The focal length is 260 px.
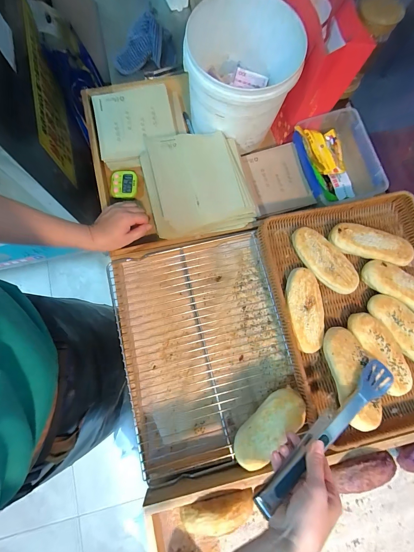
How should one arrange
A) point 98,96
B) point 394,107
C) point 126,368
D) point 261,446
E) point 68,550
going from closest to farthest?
point 261,446 → point 126,368 → point 98,96 → point 68,550 → point 394,107

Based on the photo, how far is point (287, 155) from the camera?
1.921 feet

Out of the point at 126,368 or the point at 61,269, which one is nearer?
the point at 126,368

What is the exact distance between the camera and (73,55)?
0.95 meters

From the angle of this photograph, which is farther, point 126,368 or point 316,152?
point 316,152

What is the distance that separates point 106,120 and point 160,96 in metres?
0.14

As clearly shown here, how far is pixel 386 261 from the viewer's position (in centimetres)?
48.8

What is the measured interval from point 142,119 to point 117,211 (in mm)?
261

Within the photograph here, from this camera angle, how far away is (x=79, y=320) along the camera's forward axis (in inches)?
19.29

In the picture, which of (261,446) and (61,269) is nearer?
(261,446)

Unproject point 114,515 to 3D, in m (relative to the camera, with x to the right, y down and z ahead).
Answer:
(-0.408, 1.056, 1.115)

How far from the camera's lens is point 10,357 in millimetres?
222

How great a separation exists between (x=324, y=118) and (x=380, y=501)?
777 millimetres

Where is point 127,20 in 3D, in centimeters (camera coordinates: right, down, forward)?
(-23.7, -76.1, 76.6)

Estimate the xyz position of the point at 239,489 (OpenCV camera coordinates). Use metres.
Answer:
(0.049, 0.330, 0.396)

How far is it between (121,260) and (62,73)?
3.164ft

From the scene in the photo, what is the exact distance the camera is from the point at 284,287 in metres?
0.49

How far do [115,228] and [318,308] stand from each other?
399mm

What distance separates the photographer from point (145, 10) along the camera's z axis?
687 millimetres

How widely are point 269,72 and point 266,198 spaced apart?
11.51 inches

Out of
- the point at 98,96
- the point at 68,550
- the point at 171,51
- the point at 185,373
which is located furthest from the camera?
the point at 68,550

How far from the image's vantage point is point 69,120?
111.8 cm

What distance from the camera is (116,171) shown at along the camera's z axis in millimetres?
571
